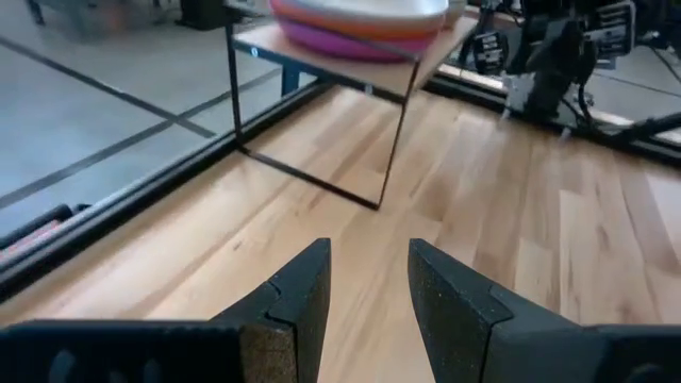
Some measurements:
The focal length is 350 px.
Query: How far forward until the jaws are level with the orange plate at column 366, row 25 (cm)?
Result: 24.3
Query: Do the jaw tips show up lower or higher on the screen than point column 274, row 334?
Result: higher
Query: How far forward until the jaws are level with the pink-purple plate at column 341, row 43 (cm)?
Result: 25.2
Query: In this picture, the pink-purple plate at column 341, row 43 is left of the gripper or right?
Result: left
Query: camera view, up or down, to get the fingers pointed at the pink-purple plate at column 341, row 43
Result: up
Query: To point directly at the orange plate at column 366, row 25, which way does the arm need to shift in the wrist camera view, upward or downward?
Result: up
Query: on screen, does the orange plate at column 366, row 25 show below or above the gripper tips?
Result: above
